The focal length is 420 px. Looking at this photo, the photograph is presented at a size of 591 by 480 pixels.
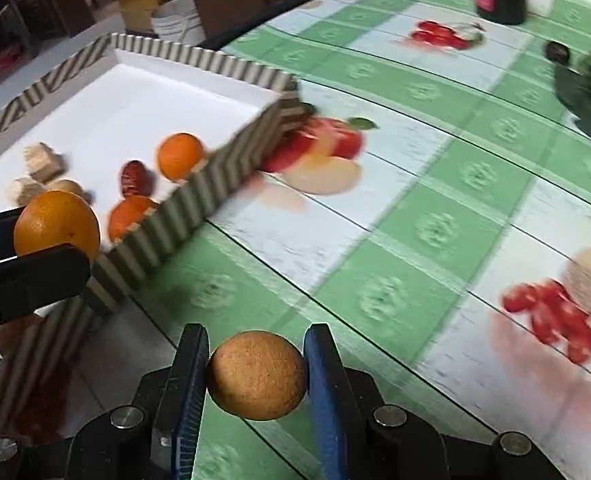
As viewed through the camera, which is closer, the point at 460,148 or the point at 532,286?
the point at 532,286

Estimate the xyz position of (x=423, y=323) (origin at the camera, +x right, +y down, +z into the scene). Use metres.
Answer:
(0.056, 0.036, 0.175)

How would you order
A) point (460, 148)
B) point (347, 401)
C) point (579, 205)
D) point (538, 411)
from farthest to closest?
point (460, 148), point (579, 205), point (538, 411), point (347, 401)

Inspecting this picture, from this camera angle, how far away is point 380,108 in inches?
10.79

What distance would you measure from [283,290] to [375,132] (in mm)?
124

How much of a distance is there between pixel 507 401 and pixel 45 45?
4.16 metres

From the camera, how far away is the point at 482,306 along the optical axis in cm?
17.5

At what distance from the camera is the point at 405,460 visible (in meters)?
0.07

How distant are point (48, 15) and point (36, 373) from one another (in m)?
3.91

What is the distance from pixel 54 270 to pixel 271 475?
109 millimetres

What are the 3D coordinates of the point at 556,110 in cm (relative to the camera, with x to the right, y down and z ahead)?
(19.0, -9.0, 24.9)

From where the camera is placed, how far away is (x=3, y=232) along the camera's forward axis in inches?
5.23

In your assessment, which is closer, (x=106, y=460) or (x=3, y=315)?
(x=106, y=460)

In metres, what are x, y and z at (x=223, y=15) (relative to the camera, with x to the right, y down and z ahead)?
(-0.267, -0.895, 1.475)

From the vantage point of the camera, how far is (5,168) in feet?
0.94

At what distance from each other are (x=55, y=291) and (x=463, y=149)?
227mm

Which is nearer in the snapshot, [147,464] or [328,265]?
[147,464]

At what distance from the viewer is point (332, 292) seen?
193 mm

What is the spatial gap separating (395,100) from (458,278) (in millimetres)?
147

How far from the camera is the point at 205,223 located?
0.23 metres

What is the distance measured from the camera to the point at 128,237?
7.32 inches

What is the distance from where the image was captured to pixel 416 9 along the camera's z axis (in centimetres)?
37.8

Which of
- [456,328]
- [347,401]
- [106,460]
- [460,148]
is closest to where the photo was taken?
[106,460]
